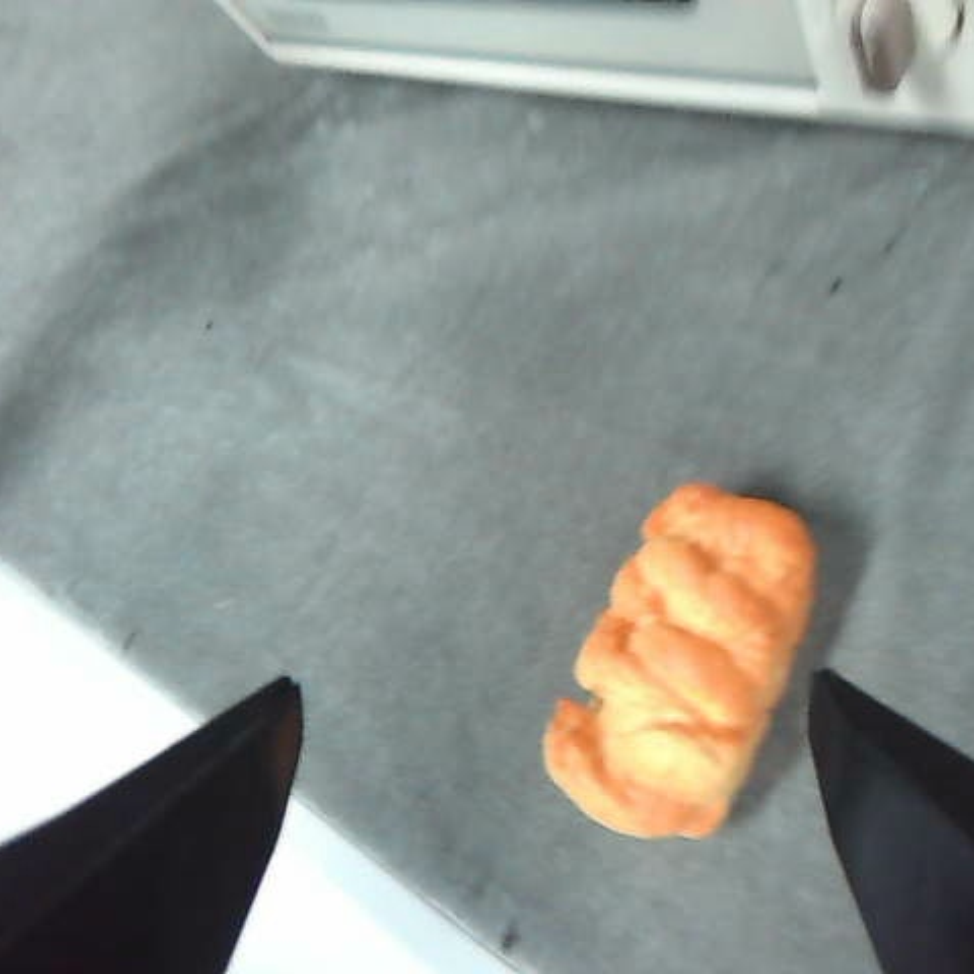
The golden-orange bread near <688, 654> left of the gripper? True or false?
False.
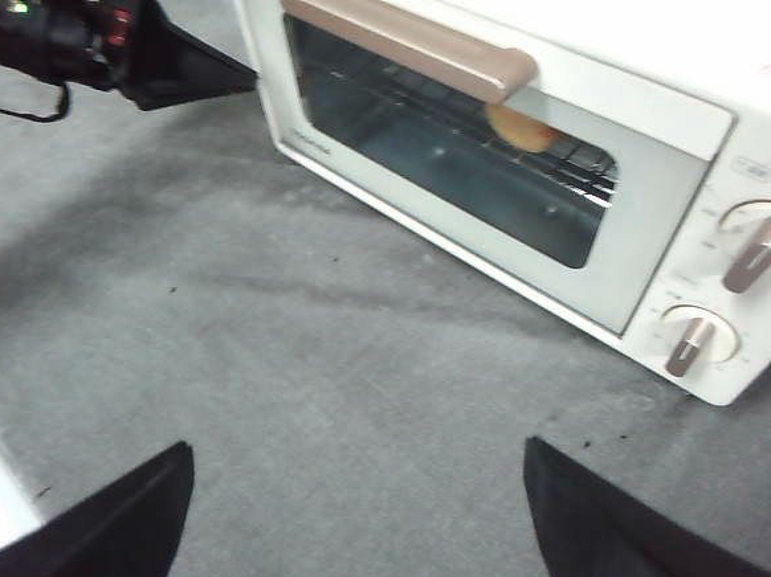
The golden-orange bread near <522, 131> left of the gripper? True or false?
False.
